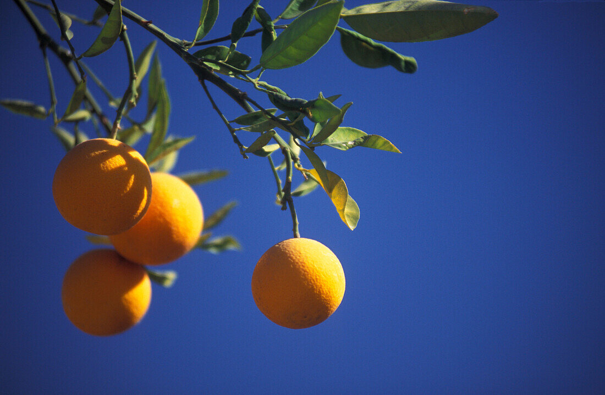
Prompt: What's the range from the camera to the thin twig at pixel (x=130, y=84)?
a: 70 cm
b: 30 cm
c: 46 cm
Response: c

Prompt: How wide is the orange at pixel (x=102, y=187), so I know how far to open the claw?
a: 7 cm
b: 11 cm
c: 4 cm
d: 3 cm
Response: a

Prompt: How far does the green leaf at pixel (x=159, y=120) sit from the orange at pixel (x=102, y=187)?
a: 16 cm
b: 26 cm
Response: a

Prompt: Q: distance between the sunlit leaf at pixel (x=373, y=53) and the thin twig at pixel (x=130, y=84)?
a: 19 cm
b: 11 cm
Response: a

Prompt: Camera distance of the orange at pixel (x=102, y=187)?
a: 41 cm
b: 19 cm
Response: a

Prompt: Which is the closer of the two, the green leaf at pixel (x=159, y=120) or the sunlit leaf at pixel (x=373, y=53)?
a: the green leaf
b: the sunlit leaf
Response: b

